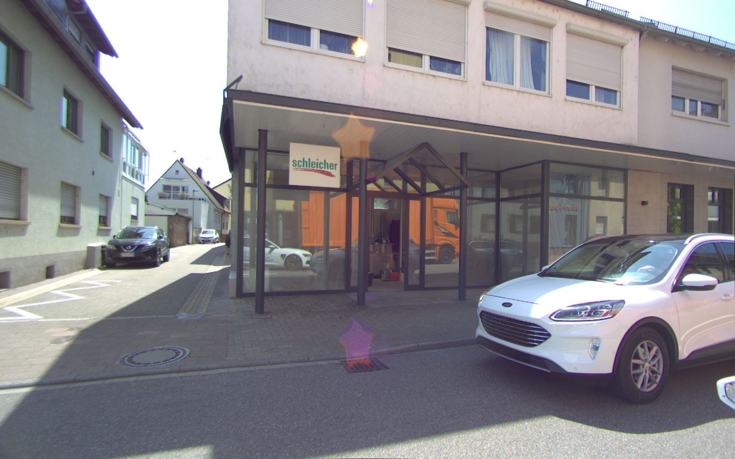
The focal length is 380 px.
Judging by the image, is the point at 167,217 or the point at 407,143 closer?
the point at 407,143

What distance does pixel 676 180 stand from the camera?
36.2 ft

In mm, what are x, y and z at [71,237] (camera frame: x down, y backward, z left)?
(171, -12569, 9985)

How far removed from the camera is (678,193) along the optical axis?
11386 mm

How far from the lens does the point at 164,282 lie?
1022cm

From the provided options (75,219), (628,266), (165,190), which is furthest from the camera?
(165,190)

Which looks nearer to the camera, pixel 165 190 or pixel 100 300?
pixel 100 300

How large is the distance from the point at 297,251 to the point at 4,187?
23.7ft

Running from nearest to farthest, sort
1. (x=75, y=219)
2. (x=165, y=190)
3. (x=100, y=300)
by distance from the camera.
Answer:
1. (x=100, y=300)
2. (x=75, y=219)
3. (x=165, y=190)

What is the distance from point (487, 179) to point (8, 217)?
1328 centimetres

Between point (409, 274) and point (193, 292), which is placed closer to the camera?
point (193, 292)

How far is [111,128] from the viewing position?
55.0 feet

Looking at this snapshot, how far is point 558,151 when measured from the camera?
856cm

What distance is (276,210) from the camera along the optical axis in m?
8.73

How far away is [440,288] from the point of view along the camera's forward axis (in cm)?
972

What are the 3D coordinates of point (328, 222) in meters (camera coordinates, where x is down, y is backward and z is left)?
(-0.24, -9.16, 1.02)

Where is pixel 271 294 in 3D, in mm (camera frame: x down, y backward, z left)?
(1343, -8503, 2224)

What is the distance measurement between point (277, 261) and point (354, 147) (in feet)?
10.1

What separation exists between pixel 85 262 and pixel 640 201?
1836cm

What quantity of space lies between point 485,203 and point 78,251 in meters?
13.8

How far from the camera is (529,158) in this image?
30.9 feet

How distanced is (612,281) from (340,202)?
6.32 meters

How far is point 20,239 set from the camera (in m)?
9.47
